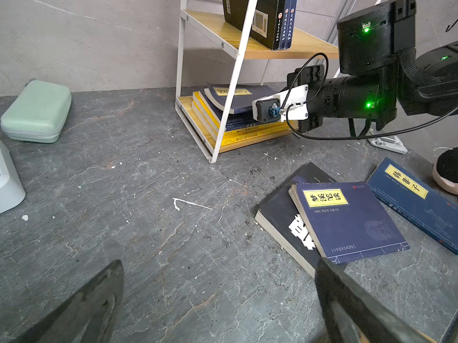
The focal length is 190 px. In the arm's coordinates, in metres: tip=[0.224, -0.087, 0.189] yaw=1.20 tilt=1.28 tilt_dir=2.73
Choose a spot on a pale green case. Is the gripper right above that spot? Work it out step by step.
Pale green case: at (34, 118)
Spot straight below the gripper: (194, 335)
Gap right in the image ≈ -0.304 m
Gap up in the image ≈ 0.261 m
Image right, in the arm's axes = (cos(yaw), sin(yaw)) = (cos(1.20), sin(1.20)) = (0.362, 0.932)
Image up, in the arm's axes = (-sin(yaw), cos(yaw)) = (-0.932, 0.362)
Move = gap right × image right + gap up × image up = -0.304 × (0.362, 0.932) + 0.261 × (-0.932, 0.362) = (-0.353, -0.189) m
Target = tip + move = (0.224, -0.087) + (-0.353, -0.189) = (-0.129, -0.276) m
Length of the move = √((-0.353)² + (-0.189)²) = 0.400 m
Lined up (within 0.02 m)? 0.400 ≥ 0.02, so no
